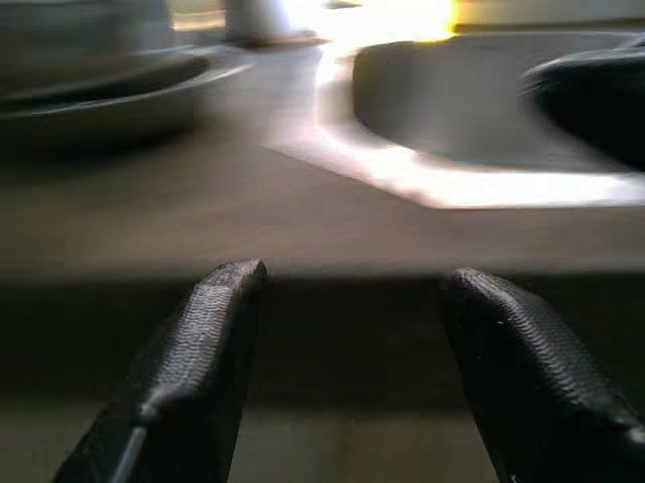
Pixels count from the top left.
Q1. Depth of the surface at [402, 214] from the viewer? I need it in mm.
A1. 147

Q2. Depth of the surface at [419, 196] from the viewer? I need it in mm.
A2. 158

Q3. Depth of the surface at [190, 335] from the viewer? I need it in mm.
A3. 65

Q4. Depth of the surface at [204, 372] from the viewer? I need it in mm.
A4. 60

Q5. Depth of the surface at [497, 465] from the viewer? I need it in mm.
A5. 73

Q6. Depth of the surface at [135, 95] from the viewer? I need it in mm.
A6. 192

